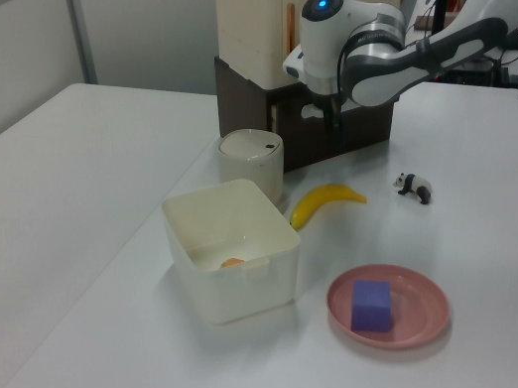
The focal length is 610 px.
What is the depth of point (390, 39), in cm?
98.0
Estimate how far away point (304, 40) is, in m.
1.031
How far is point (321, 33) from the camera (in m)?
0.999
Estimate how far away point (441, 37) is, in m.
0.906
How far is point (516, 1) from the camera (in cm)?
85.9
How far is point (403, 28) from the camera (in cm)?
101.3
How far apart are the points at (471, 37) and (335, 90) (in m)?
0.284
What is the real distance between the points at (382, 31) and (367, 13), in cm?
4.1
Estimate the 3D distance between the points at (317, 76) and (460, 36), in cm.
27.4
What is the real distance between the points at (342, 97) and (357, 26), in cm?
17.6
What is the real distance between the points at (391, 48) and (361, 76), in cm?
7.0
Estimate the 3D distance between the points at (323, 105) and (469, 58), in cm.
31.2
